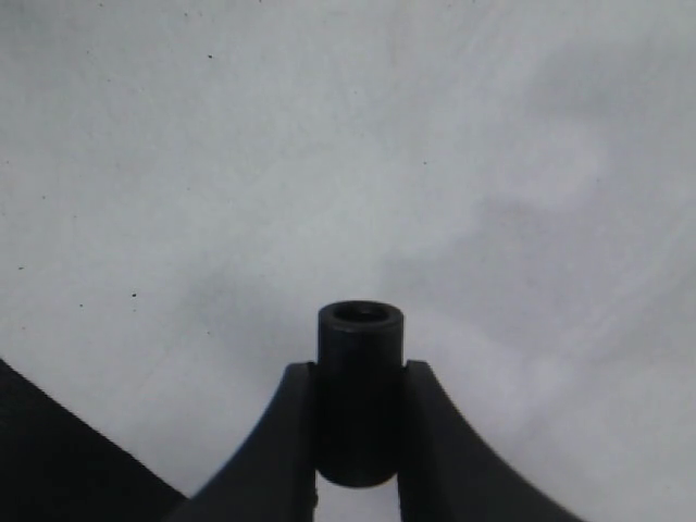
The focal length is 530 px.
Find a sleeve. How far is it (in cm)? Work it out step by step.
Location: (359, 392)
Opposite edges: (360, 300), (360, 486)
Apparent size = 486 - 300 = 186 px
Actual size ≈ 4.1 cm
Depth = focal length × actual size / apparent size = 530 × 4.1 / 186 = 11.7 cm
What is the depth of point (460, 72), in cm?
22.1
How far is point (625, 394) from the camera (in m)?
0.246
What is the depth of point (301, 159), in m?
0.225
